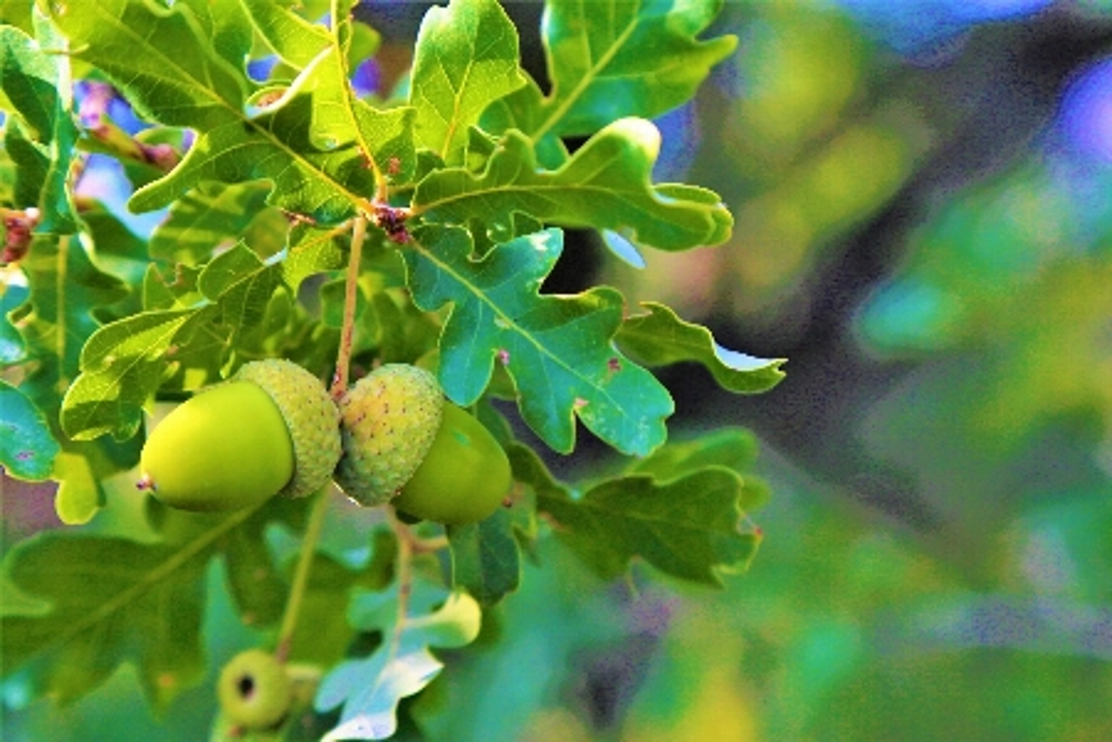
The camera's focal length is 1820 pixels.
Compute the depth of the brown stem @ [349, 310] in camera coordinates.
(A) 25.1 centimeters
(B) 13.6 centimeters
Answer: A
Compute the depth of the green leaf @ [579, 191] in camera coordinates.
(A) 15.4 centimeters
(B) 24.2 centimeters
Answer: B
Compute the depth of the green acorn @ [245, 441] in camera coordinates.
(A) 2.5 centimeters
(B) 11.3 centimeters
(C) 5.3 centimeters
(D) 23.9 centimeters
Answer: D
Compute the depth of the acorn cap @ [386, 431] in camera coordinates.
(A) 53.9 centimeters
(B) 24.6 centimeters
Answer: B
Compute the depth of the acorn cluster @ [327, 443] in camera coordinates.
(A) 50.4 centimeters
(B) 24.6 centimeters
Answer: B
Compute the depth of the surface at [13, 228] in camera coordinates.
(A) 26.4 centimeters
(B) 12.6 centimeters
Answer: A
